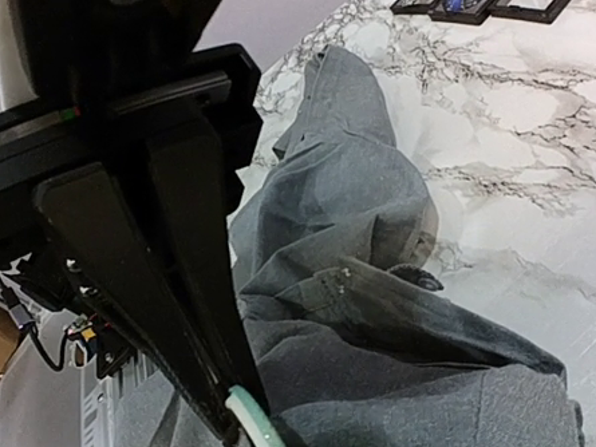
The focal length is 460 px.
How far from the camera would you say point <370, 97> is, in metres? roughly 0.369 metres
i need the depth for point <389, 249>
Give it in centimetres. roughly 24.9 centimetres
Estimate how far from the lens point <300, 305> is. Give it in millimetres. roughly 196 millimetres
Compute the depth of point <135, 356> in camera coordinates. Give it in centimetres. roughly 45.1 centimetres
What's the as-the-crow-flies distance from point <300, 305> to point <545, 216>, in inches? roughly 5.9 inches
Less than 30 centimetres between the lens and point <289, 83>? nope
